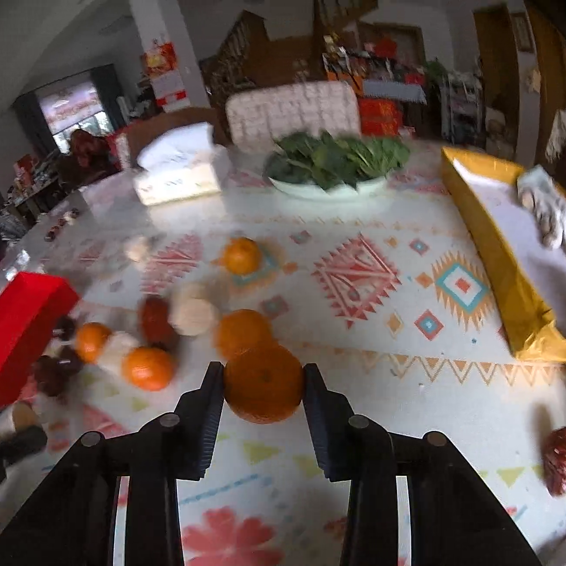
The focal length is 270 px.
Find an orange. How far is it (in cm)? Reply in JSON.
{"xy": [263, 381], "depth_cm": 10.5}
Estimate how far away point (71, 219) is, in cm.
51.2
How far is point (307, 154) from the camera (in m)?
0.278
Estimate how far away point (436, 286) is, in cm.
17.0
